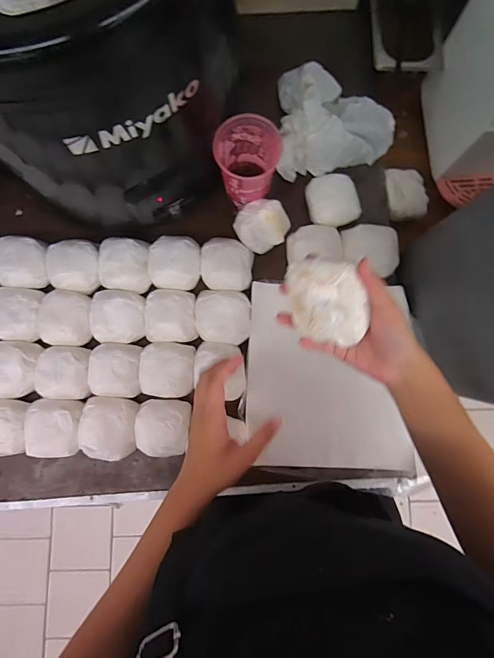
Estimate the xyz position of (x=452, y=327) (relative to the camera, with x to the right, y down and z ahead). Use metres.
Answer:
(0.247, -0.002, 0.462)

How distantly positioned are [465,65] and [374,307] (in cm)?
47.7

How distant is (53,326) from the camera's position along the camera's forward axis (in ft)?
1.831

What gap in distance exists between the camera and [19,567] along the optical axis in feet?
4.343

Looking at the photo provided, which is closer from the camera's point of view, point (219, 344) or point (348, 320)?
point (348, 320)

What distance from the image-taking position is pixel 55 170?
0.499m

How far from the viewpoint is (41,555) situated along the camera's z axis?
1.317m

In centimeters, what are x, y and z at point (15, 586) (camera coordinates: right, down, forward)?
(-79.6, 88.6, 132.0)

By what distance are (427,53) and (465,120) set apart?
136mm

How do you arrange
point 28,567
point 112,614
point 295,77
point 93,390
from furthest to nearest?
point 28,567 > point 295,77 > point 93,390 > point 112,614

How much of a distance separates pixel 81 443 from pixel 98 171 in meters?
0.374

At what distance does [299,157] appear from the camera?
1.972 feet

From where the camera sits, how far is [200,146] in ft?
1.725

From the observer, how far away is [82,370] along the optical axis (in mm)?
555

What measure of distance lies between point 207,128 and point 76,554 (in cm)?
146.5

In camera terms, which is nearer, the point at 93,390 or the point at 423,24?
the point at 93,390

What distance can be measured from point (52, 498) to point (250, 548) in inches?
16.41

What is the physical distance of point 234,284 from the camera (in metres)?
0.571

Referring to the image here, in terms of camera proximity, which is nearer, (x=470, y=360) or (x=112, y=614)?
(x=112, y=614)

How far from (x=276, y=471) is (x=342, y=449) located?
0.103m

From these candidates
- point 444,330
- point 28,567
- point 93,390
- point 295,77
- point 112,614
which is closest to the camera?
point 112,614

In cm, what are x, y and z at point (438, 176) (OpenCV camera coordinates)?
(33.0, -26.4, 66.2)

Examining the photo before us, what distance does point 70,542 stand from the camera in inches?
52.95
